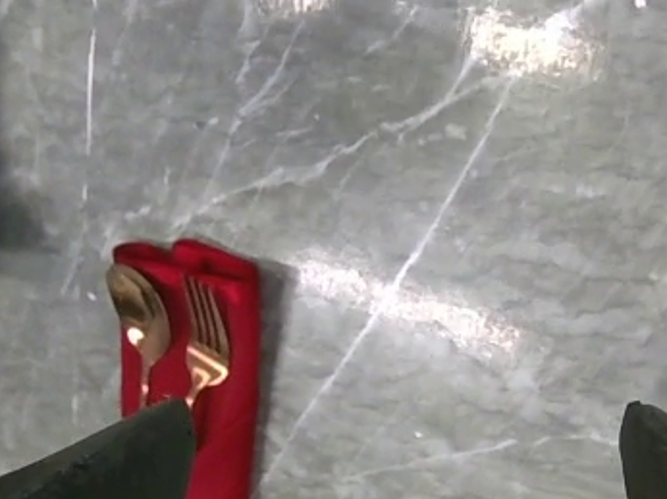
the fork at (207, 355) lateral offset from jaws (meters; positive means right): -0.105
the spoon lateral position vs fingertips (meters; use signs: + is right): -0.139
